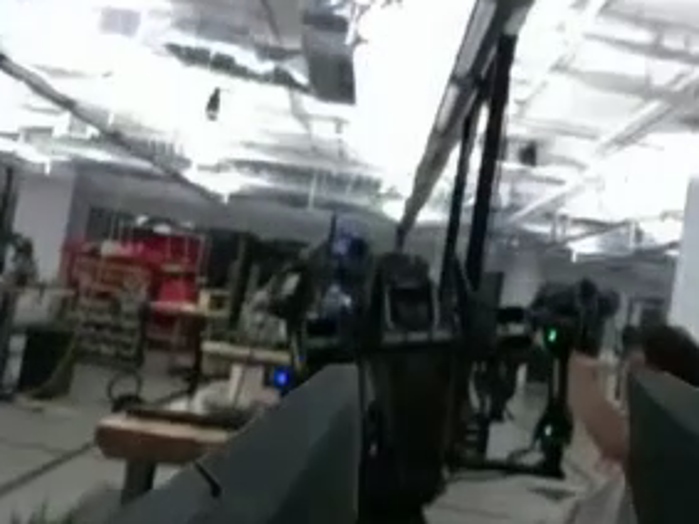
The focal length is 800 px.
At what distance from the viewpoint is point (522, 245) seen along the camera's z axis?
211.68 inches

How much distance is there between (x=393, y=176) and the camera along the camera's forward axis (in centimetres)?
537.4

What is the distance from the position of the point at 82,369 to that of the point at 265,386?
3.46 meters

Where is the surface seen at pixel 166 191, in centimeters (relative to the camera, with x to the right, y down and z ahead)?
(-123.3, -48.2, 565.2)

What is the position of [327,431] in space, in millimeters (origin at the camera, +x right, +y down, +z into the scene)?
(-2, 18, 85)

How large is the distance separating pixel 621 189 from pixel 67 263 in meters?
3.78

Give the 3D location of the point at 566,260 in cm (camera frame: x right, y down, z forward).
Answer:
(148.4, -0.9, 532.2)

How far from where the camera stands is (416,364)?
66.1cm

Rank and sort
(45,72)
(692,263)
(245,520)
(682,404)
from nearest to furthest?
1. (245,520)
2. (682,404)
3. (692,263)
4. (45,72)

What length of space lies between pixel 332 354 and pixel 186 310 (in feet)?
16.20

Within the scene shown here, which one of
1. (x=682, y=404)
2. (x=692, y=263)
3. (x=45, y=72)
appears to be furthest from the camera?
(x=45, y=72)

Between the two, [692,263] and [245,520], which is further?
[692,263]

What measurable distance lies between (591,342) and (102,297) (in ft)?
17.30

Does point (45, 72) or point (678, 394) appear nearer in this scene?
point (678, 394)

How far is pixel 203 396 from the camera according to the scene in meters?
2.39

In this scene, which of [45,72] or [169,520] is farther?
[45,72]

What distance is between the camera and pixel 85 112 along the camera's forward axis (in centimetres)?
570.4

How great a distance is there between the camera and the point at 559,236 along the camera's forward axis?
5323 mm

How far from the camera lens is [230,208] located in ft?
18.38

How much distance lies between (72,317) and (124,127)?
1.34m

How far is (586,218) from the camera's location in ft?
17.29

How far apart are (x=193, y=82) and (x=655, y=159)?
3159 mm

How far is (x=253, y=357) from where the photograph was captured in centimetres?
263.8
